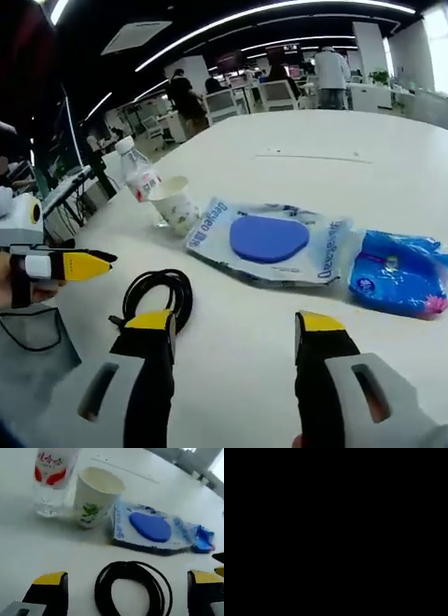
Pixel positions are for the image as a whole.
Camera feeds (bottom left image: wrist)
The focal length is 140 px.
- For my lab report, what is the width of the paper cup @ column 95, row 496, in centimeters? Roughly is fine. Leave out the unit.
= 6
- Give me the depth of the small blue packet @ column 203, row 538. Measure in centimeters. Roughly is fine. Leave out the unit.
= 38
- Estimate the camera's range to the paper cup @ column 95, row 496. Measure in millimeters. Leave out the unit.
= 176
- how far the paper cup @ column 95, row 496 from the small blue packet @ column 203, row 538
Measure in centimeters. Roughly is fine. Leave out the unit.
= 36
